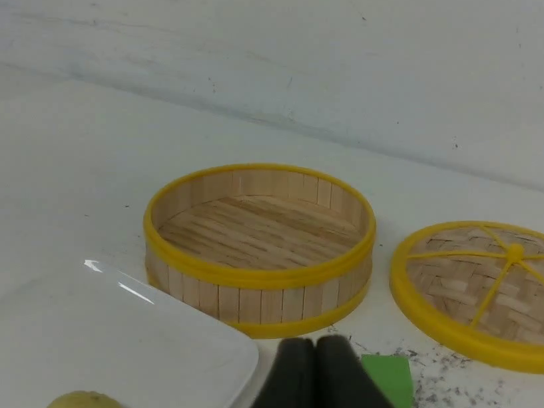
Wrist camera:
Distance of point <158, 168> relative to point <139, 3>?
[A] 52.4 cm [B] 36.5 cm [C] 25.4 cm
[B]
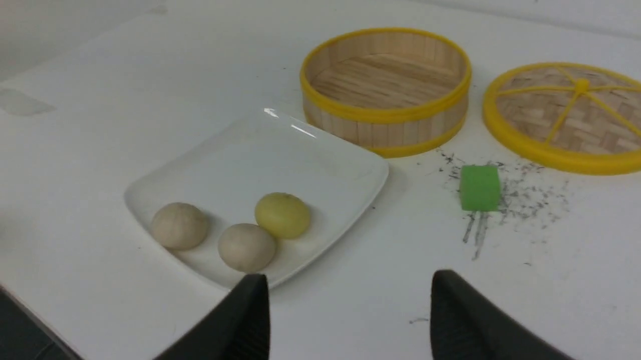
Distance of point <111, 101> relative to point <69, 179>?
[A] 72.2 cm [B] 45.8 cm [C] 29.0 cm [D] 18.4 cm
[D]
